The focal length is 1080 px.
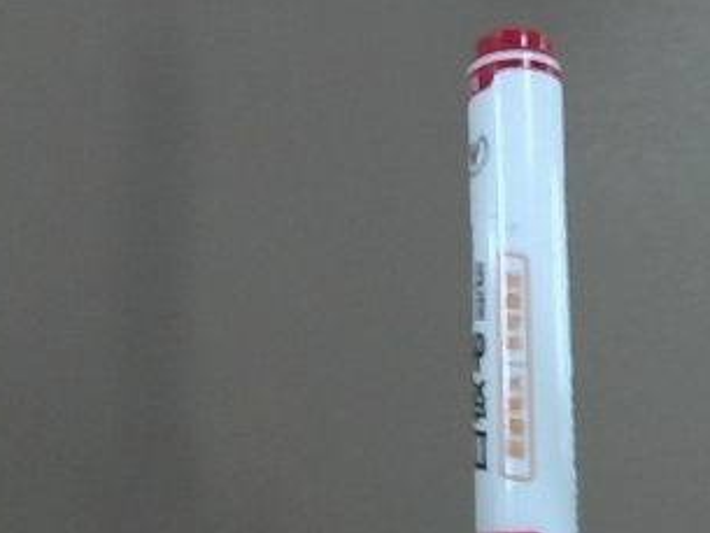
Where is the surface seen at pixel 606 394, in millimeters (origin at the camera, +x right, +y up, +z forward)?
(69, -35, 291)

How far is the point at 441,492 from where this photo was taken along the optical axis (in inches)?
11.10

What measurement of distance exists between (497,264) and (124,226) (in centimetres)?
17.3

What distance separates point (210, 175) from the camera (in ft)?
1.011

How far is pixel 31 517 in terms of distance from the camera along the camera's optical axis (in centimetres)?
27.9

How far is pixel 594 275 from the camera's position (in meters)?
0.301

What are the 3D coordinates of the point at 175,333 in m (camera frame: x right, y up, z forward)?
(-0.047, -0.018, 0.294)

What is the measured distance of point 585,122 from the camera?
1.034 feet

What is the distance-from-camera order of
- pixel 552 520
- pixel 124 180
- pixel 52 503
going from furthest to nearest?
1. pixel 124 180
2. pixel 52 503
3. pixel 552 520

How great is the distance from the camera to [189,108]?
1.032ft

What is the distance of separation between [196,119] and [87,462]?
99mm

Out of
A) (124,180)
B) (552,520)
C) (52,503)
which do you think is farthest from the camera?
(124,180)

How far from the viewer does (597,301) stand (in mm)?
299

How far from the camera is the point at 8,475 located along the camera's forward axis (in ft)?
0.926

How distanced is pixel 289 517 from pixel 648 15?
7.24 inches

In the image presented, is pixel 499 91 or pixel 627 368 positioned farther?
pixel 627 368

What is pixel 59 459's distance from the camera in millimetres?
284

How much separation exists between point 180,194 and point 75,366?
0.179 feet

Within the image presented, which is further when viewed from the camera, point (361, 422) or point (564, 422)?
point (361, 422)

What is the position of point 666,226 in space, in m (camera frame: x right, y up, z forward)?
(0.090, 0.011, 0.305)

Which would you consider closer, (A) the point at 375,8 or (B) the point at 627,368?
(B) the point at 627,368

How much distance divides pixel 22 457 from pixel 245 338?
0.208 feet

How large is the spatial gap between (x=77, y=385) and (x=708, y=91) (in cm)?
19.9
